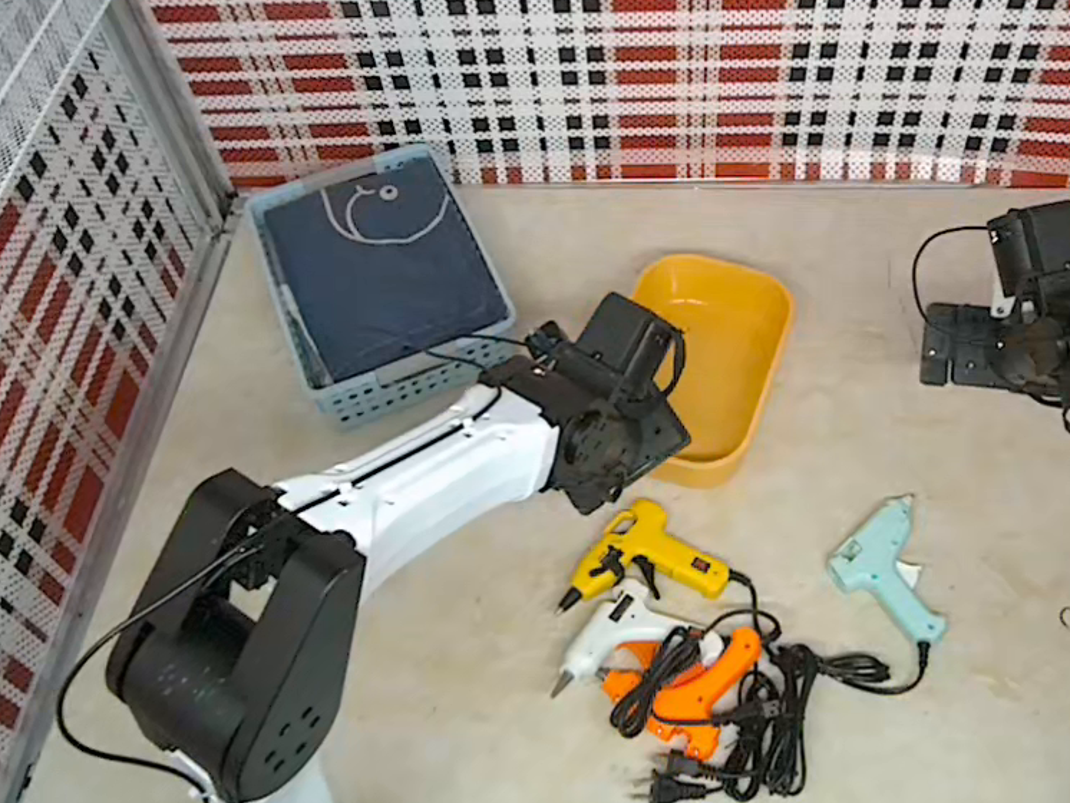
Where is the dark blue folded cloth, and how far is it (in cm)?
(376, 268), 108.2 cm
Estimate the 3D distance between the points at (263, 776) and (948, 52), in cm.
96.0
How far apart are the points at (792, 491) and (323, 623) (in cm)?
59.0
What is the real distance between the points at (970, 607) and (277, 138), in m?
0.91
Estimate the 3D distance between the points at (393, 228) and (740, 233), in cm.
38.6
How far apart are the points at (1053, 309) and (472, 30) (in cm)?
69.7
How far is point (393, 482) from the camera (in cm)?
54.2
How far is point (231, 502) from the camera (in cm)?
49.3
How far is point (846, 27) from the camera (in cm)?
112.1
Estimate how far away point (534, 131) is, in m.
1.24
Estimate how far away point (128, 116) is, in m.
1.11
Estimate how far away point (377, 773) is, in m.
0.82
